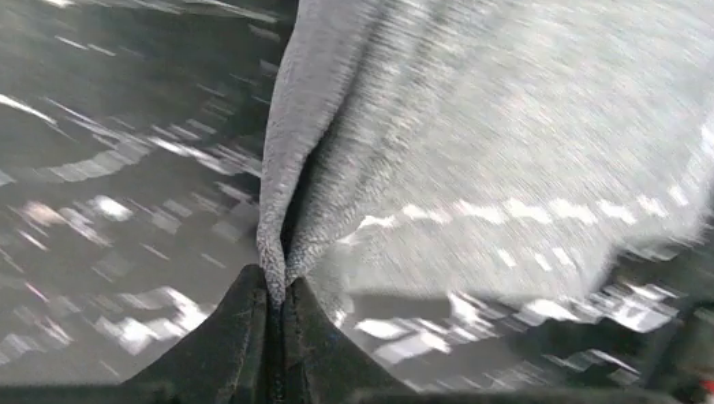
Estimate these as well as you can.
Prompt: what is distance of point [90, 347] to the camera
Give it in millimeters. Digits only.
Response: 213

Prompt: Find the difference in distance from the camera, point [686, 321] versus point [695, 135]. Give it in millimeters. Digits only.
Response: 100

Prompt: Check the photo: how much farther is point [696, 275] than point [0, 111]? Give it in millimeters. Digits only.
Response: 171

